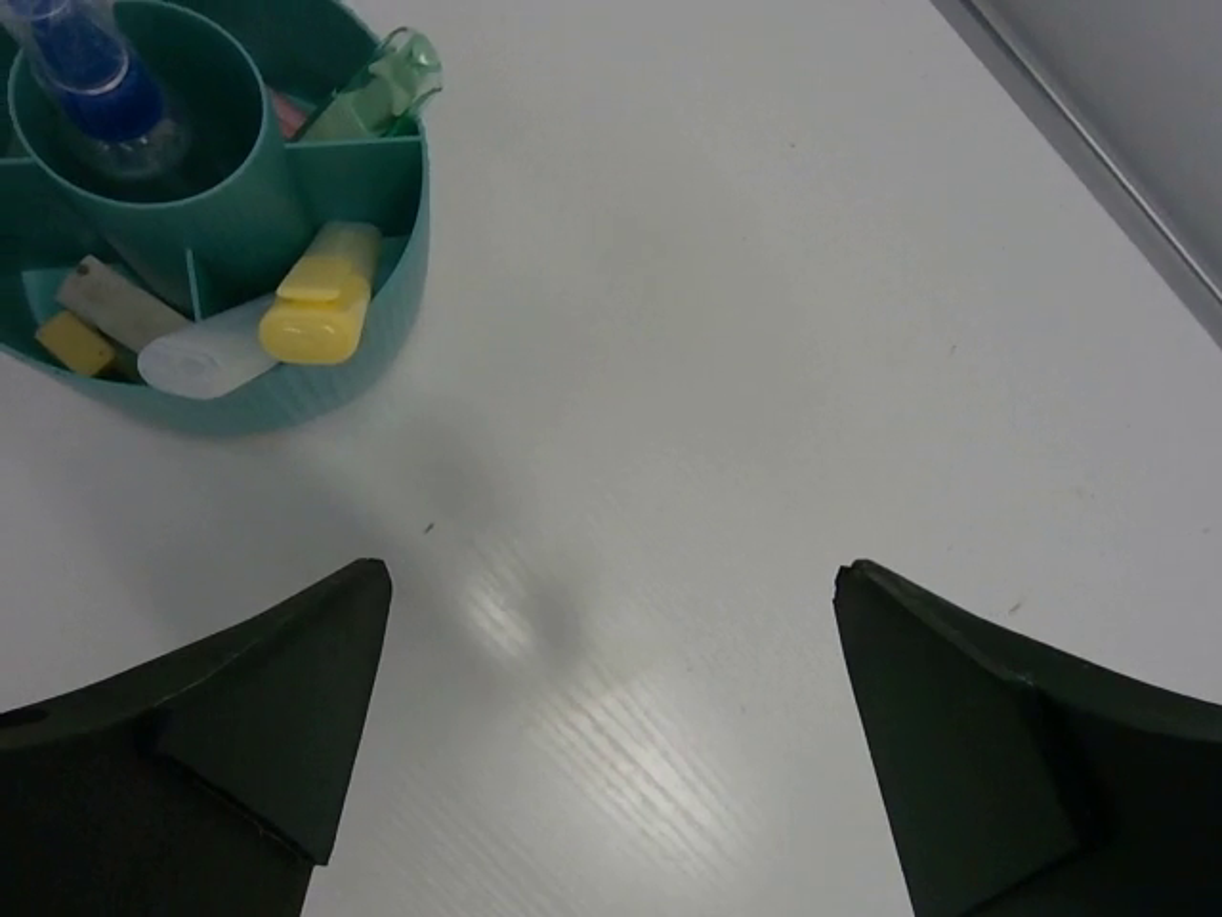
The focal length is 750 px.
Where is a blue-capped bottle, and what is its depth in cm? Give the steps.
Position in the image: (128, 132)
Opposite edges: (64, 115), (149, 70)
Size in the image = sqrt((149 - 64)^2 + (115 - 70)^2) = 96 px
Physical size ≈ 2.2 cm
Distance = focal length * physical size / size in the image = 750 * 2.2 / 96 = 17.2 cm
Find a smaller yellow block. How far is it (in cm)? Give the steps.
Position in the image: (65, 335)
Opposite edges: (51, 319), (102, 371)
Size in the image = sqrt((102 - 51)^2 + (371 - 319)^2) = 73 px
Physical size ≈ 2.2 cm
Distance = focal length * physical size / size in the image = 750 * 2.2 / 73 = 22.6 cm
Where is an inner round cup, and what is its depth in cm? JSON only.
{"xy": [210, 75], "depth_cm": 21.0}
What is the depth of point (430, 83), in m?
0.224
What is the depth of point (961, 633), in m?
0.101
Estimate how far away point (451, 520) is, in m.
0.314
